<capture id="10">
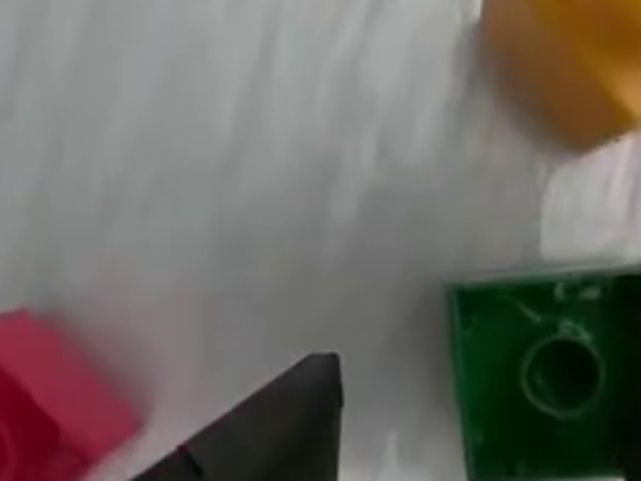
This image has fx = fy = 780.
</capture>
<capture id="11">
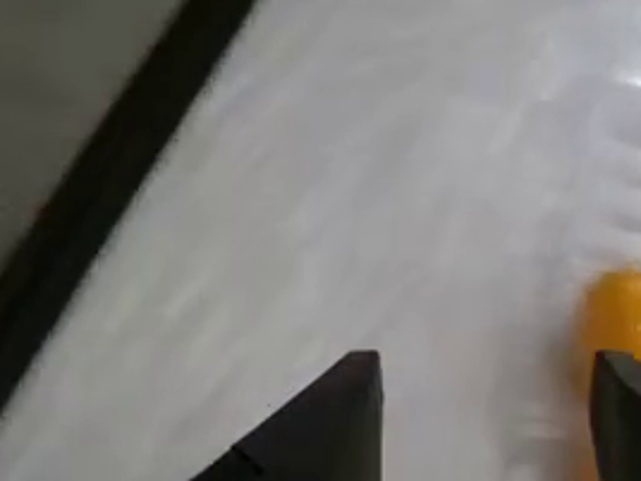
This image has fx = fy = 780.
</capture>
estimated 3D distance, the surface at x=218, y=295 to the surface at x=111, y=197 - 3.3 centimetres
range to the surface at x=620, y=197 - 18.2 centimetres
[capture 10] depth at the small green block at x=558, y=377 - 11.7 centimetres
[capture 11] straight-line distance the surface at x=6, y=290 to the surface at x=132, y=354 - 2.9 centimetres
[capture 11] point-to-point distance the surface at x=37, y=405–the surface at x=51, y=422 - 0.5 centimetres
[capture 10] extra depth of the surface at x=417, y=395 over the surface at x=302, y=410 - 5.6 centimetres
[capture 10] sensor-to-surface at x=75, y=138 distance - 15.1 centimetres
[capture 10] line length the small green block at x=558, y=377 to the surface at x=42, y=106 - 10.6 centimetres
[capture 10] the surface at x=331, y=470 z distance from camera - 9.3 centimetres
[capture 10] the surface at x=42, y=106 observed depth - 15.2 centimetres
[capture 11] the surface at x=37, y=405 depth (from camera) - 15.5 centimetres
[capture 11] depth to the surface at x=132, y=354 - 16.0 centimetres
